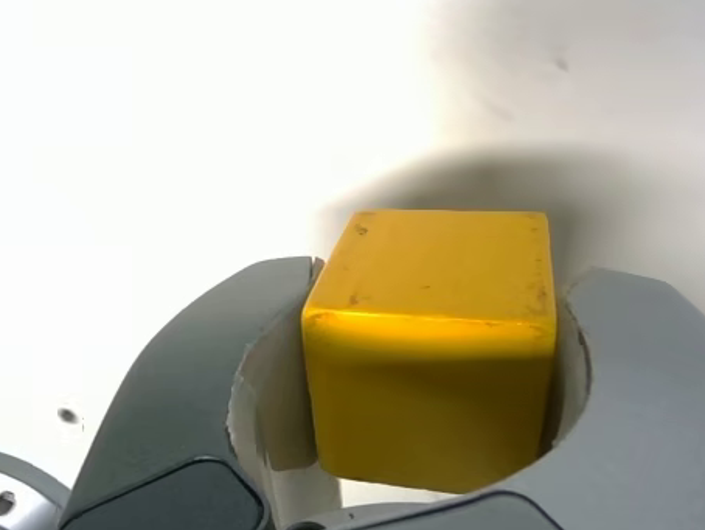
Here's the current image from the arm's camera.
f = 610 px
**How wide do my fingers need to spread to hold the yellow cube at (429,311)?**
3.9 cm.

**Tell me how far into the scene the yellow cube at (429,311) sits, measured from the camera.**
9.3 cm.

